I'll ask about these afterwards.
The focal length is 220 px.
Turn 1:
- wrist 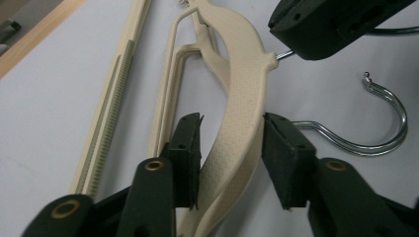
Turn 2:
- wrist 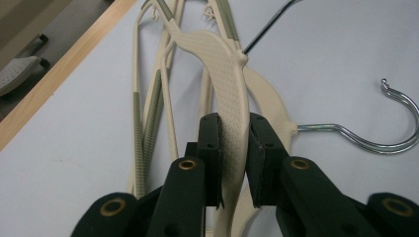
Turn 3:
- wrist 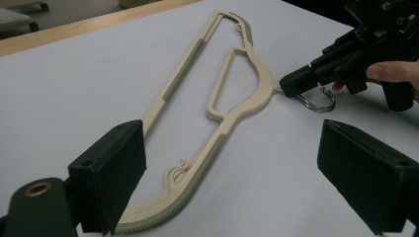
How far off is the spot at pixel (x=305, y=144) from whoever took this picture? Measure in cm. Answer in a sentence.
The spot at pixel (x=305, y=144) is at a depth of 22.7 centimeters.

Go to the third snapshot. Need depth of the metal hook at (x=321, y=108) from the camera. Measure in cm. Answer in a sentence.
The image puts the metal hook at (x=321, y=108) at a depth of 26.5 centimeters.

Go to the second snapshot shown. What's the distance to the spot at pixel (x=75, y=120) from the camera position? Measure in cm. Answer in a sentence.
In camera coordinates, the spot at pixel (x=75, y=120) has a depth of 24.3 centimeters.

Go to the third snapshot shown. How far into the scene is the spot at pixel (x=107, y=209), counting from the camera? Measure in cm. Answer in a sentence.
Seen from the camera, the spot at pixel (x=107, y=209) lies at a depth of 6.6 centimeters.

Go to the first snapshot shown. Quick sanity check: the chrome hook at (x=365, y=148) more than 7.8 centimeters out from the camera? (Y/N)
Y

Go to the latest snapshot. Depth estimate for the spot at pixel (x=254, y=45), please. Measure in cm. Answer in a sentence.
The z-distance from the camera to the spot at pixel (x=254, y=45) is 36.4 centimeters.

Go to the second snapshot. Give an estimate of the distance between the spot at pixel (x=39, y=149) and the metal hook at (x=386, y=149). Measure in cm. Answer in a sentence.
The real-world distance between the spot at pixel (x=39, y=149) and the metal hook at (x=386, y=149) is approximately 32.5 centimeters.

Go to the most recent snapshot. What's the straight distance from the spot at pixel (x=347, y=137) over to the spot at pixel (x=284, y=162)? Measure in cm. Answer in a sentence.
Going straight from the spot at pixel (x=347, y=137) to the spot at pixel (x=284, y=162) covers 14.0 centimeters.

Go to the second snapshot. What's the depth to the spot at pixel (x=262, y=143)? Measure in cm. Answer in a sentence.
Looking through the camera, the spot at pixel (x=262, y=143) is about 7.7 centimeters away.

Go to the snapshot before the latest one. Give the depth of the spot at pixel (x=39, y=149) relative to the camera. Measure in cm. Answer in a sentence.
Judging by eye, the spot at pixel (x=39, y=149) is 24.0 centimeters from the camera.

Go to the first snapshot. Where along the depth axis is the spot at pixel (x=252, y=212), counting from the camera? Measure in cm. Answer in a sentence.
The estimated depth of the spot at pixel (x=252, y=212) from the camera is 12.2 centimeters.

